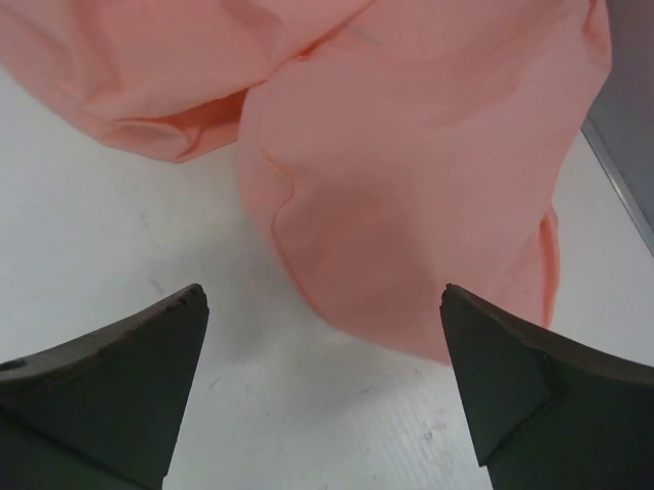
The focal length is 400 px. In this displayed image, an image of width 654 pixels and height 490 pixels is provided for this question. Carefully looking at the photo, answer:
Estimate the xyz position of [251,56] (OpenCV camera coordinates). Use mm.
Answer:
(-38, -95, 196)

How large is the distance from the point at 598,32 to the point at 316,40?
14.3 cm

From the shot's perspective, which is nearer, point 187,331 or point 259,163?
point 187,331

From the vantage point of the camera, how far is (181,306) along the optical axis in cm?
12.3

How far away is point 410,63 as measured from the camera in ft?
0.60

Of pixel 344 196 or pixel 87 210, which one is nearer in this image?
pixel 344 196

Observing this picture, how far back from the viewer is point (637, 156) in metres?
0.25

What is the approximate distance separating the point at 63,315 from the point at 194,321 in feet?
0.51

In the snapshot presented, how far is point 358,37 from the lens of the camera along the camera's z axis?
7.58 inches

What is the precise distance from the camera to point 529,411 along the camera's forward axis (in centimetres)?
8.6

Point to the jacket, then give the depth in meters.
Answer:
[409, 185], 0.157 meters

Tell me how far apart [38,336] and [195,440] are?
11.4cm

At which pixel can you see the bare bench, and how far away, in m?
(123, 236), 0.245 m

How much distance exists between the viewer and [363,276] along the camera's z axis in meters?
0.17

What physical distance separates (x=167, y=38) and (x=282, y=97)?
3.12 inches

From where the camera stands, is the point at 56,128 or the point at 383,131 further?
the point at 56,128

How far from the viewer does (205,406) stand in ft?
0.77

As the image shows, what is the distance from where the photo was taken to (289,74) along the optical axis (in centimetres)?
18.5

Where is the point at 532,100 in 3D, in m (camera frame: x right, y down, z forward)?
(0.092, -0.067, 0.178)
